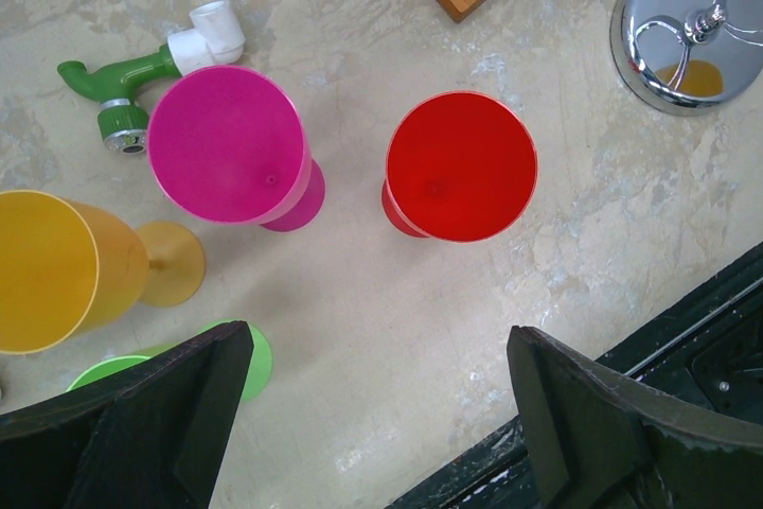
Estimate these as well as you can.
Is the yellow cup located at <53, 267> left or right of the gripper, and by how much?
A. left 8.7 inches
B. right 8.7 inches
A

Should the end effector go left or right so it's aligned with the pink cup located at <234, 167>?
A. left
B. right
A

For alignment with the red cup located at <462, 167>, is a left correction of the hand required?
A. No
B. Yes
A

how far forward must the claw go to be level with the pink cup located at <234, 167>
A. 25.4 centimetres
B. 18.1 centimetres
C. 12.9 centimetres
B

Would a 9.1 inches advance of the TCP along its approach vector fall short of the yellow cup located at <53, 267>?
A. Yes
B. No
B

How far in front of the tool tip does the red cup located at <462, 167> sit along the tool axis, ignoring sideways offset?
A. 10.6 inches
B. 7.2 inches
B

